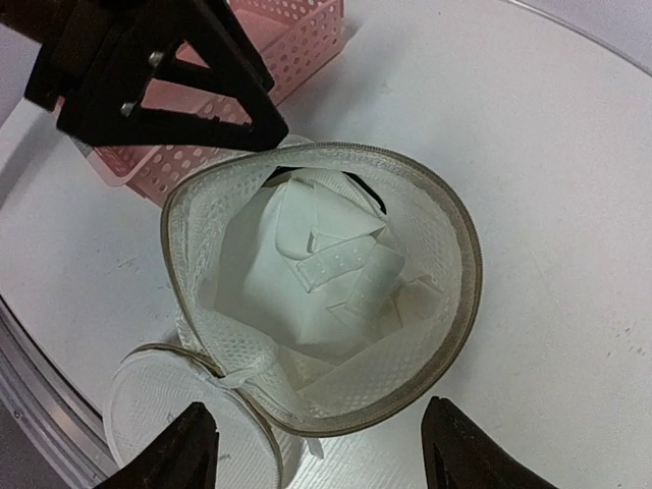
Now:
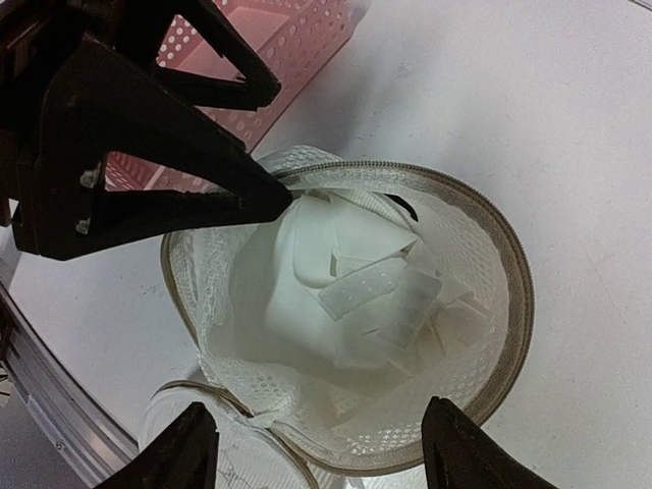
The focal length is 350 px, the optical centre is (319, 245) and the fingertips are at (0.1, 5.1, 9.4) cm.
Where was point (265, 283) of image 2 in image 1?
[247, 255]
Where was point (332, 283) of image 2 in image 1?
[309, 256]
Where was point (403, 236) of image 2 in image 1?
[374, 222]
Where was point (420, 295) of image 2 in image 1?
[386, 270]
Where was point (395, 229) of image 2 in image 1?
[368, 216]
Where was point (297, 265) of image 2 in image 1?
[279, 239]
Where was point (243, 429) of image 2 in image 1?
[214, 389]
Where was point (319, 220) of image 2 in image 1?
[302, 201]
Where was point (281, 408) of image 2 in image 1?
[255, 365]
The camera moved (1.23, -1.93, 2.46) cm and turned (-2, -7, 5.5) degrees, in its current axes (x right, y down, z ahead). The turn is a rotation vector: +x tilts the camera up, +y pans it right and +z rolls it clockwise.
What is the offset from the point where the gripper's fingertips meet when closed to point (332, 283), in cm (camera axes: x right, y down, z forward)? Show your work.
In image 1: (309, 256)
Lens distortion: small
With the camera's turn undone = (309, 256) rotated by (2, 7, -5.5) degrees = (352, 243)
Disparity in y = 243 - 283 = -40 px
Pixels from centre = 243 - 245 = -2 px
Depth = (focal length * move down - pixels from centre * move ahead) / disparity = (350 * (-1.93) - (-2) * 2.46) / (-40) = (-675.5 - (-4.92)) / (-40) = -670.58 / (-40) = 16.8 cm
Right of the camera = (x - centre x) * depth / focal length = (332 - 319) * 16.8 / 350 = 0.6 cm
Down from the camera = (y - centre y) * depth / focal length = (283 - 245) * 16.8 / 350 = 1.8 cm
Offset = (right, down, depth) - fingertips = (0.6, 1.8, 16.8) - (0.1, 5.1, 9.4) = (0.5, -3.3, 7.4) cm
Between the fingers? no
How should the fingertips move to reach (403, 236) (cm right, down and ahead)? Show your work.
In image 1: (374, 222)
Lens distortion: small
With the camera's turn undone = (374, 222) rotated by (2, 7, -5.5) degrees = (416, 201)
Disparity in y = 201 - 236 = -35 px
Pixels from centre = 201 - 245 = -44 px
Depth = (focal length * move down - pixels from centre * move ahead) / disparity = (350 * (-1.93) - (-44) * 2.46) / (-35) = (-675.5 - (-108.24)) / (-35) = -567.26 / (-35) = 16.2 cm
Right of the camera = (x - centre x) * depth / focal length = (403 - 319) * 16.2 / 350 = 3.9 cm
Down from the camera = (y - centre y) * depth / focal length = (236 - 245) * 16.2 / 350 = -0.4 cm
Offset = (right, down, depth) - fingertips = (3.9, -0.4, 16.2) - (0.1, 5.1, 9.4) = (3.8, -5.5, 6.8) cm
Between the fingers? no
